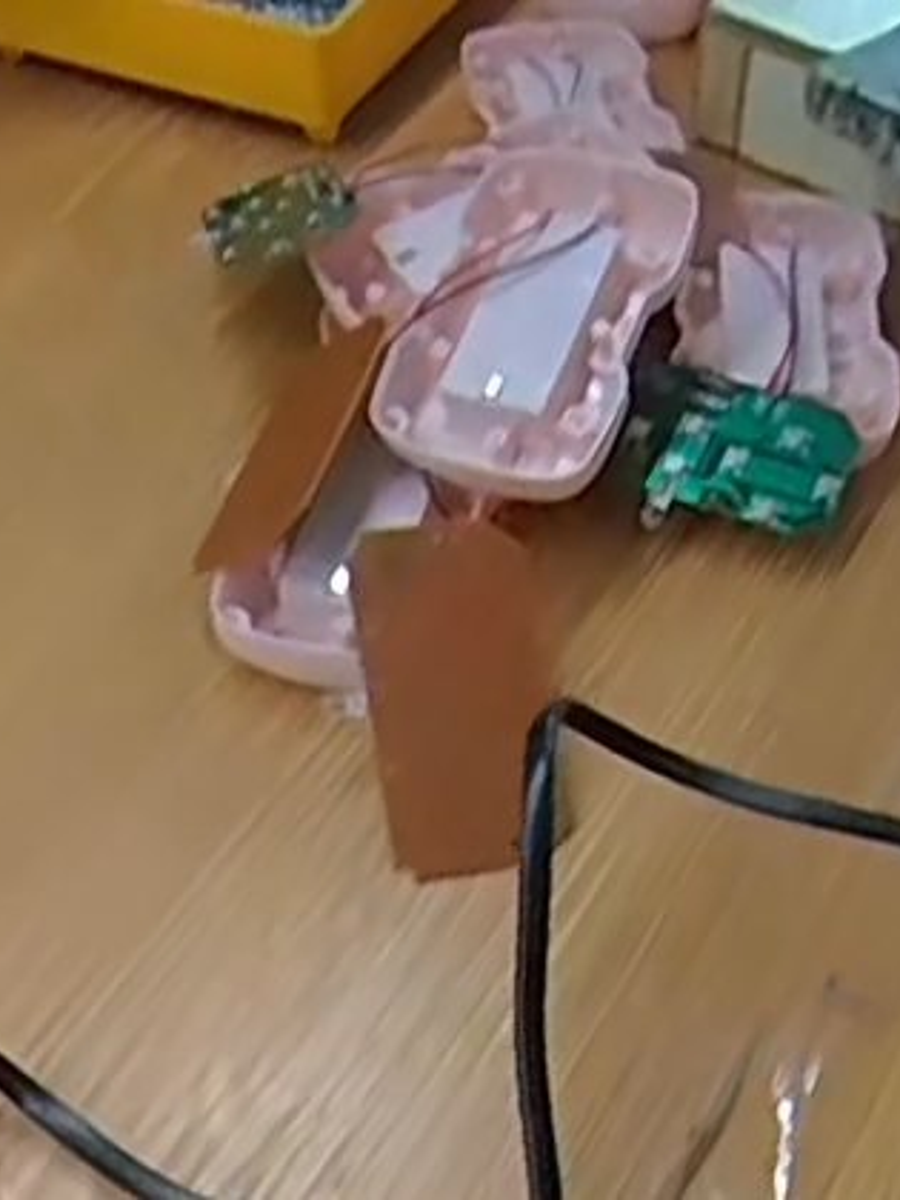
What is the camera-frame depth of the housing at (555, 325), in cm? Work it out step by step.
Edges: (599, 152), (466, 488)
Actual size across the view ≈ 8.4 cm
Size in pixels = √((599 - 466)² + (488 - 152)²) = 361 px
Focal length ≈ 1780 px
Distance = focal length × actual size / size in pixels = 1780 × 8.4 / 361 = 41.4 cm
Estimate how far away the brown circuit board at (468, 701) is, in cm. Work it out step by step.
Edges: (447, 523), (493, 873)
Actual size across the view ≈ 7.2 cm
Size in pixels = √((493 - 447)² + (873 - 523)²) = 353 px
Distance = focal length × actual size / size in pixels = 1780 × 7.2 / 353 = 36.3 cm
